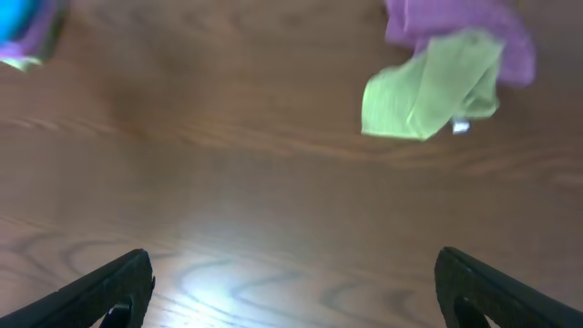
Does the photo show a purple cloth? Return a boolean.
True
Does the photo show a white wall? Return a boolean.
False
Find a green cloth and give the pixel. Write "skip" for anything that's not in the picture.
(433, 87)
